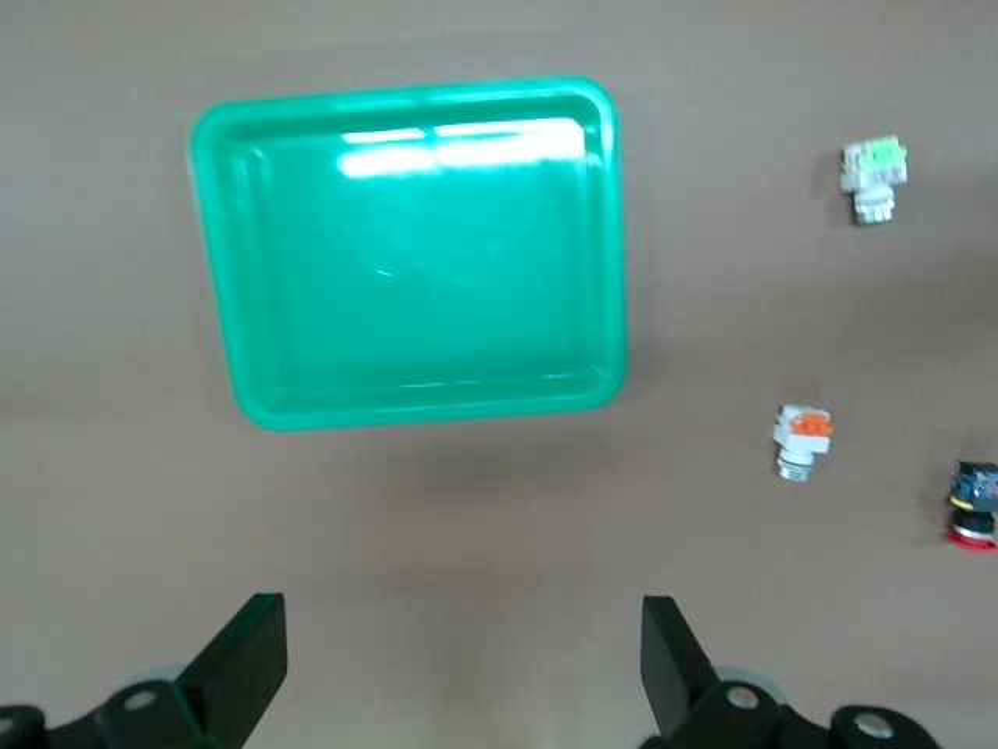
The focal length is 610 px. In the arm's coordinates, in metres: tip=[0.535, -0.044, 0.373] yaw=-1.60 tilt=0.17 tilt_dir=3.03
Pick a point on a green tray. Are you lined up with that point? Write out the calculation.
Green tray: at (612, 236)
Going straight down, the gripper lands at: (497, 343)
Gap right in the picture ≈ 0.095 m
Gap up in the picture ≈ 0.089 m
Picture right, in the arm's axes = (cos(yaw), sin(yaw)) = (cos(-1.60), sin(-1.60)) = (-0.029, -1.000)
Picture up, in the arm's axes = (-sin(yaw), cos(yaw)) = (1.000, -0.029)
Move = gap right · picture right + gap up · picture up = 0.095 · (-0.029, -1.000) + 0.089 · (1.000, -0.029) = (0.086, -0.098) m
Goal = tip + move = (0.535, -0.044) + (0.086, -0.098) = (0.621, -0.142) m
Length of the move = √(0.086² + (-0.098)²) = 0.130 m
Lined up (within 0.02 m)? 0.130 ≥ 0.02, so no
